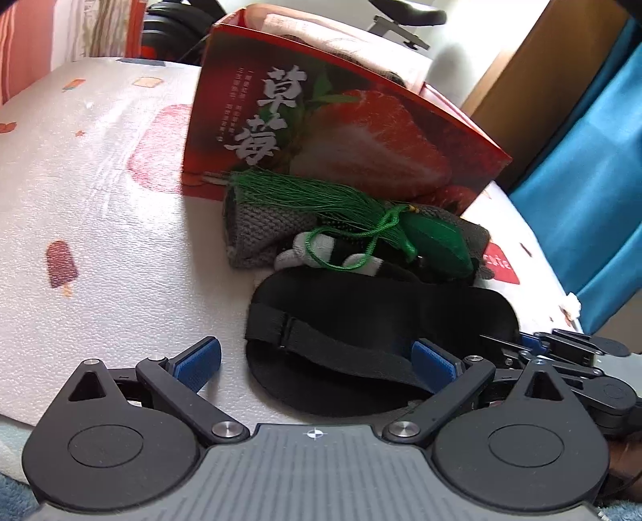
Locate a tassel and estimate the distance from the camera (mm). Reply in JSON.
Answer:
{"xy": [437, 244], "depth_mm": 203}

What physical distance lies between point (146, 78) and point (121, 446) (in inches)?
17.96

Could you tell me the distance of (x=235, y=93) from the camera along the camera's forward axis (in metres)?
0.177

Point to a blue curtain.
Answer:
[581, 180]

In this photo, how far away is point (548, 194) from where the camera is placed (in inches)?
19.92

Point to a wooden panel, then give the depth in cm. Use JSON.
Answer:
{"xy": [533, 67], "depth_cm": 47.6}

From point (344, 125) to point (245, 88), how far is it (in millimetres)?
80

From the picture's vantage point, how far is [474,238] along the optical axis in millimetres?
290

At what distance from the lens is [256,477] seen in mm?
44

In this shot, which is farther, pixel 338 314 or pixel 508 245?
pixel 508 245

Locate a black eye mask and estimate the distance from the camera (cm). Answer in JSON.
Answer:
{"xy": [381, 313], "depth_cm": 18.4}

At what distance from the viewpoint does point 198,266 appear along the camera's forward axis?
179 mm

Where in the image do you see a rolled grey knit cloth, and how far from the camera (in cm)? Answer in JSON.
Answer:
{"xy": [257, 224], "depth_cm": 17.4}

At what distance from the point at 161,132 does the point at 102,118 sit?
76 mm

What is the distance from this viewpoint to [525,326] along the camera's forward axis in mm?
302

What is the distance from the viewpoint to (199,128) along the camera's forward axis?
19.5cm

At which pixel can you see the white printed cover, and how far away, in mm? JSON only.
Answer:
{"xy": [100, 200], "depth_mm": 173}

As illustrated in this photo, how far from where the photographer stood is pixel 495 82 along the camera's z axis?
1.746 feet

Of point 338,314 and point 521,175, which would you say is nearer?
point 338,314

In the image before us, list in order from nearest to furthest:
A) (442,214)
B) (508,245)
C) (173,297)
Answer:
(173,297)
(442,214)
(508,245)

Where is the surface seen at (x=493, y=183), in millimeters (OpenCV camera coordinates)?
(453, -223, 649)

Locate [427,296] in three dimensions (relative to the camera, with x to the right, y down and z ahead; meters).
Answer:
(0.076, 0.018, 0.197)

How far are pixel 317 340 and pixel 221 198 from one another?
141 millimetres
